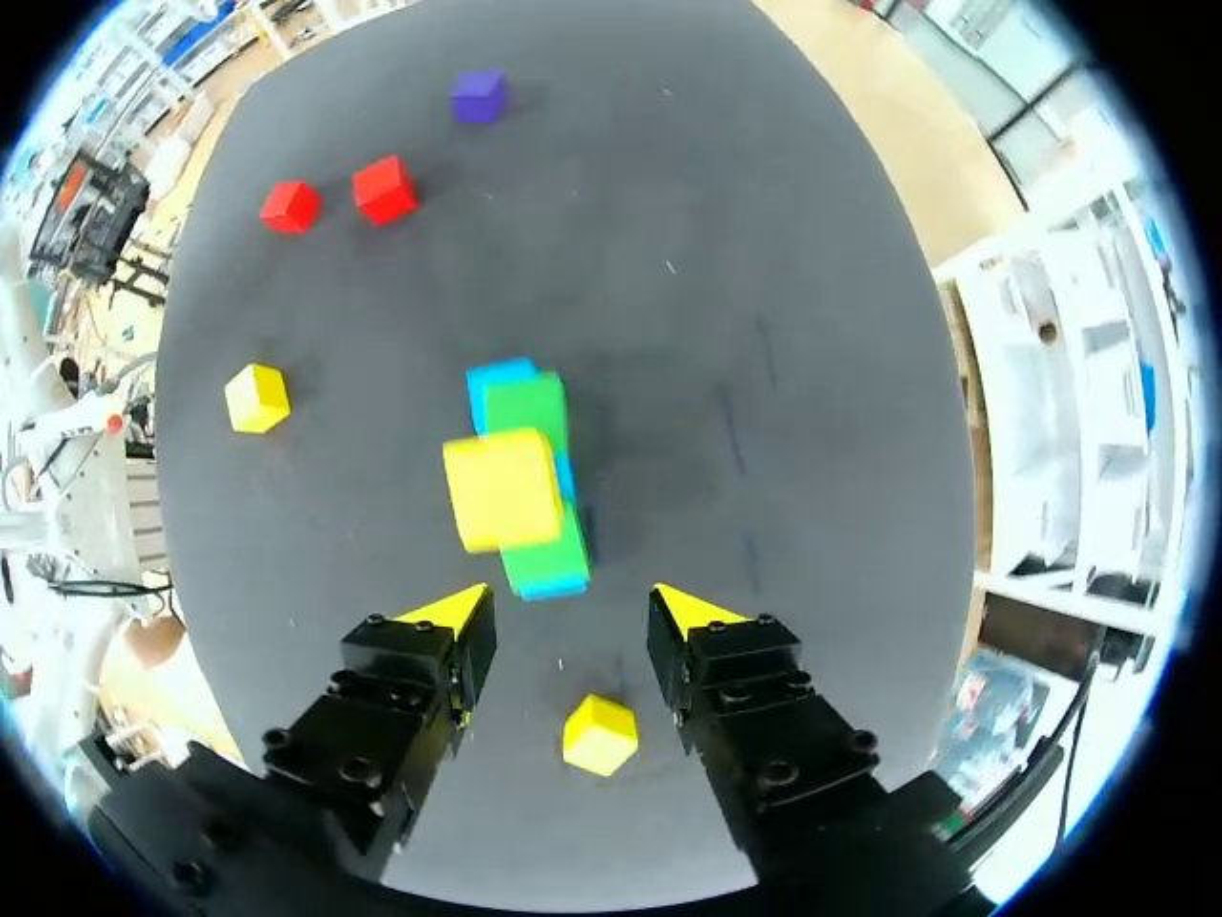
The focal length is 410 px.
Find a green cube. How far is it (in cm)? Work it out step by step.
Position in the image: (527, 402)
Endpoints: (485, 412), (566, 412)
Apparent size = 566 - 485 = 81 px
True size ≈ 3.0 cm
Distance from the camera = focal length · true size / apparent size = 410 · 3.0 / 81 = 15.2 cm
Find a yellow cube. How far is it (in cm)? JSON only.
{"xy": [600, 730], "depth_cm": 16.8}
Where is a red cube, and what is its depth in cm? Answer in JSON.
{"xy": [384, 190], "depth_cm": 18.3}
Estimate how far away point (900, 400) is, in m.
0.203
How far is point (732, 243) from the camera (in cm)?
20.8
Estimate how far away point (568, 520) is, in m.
0.146
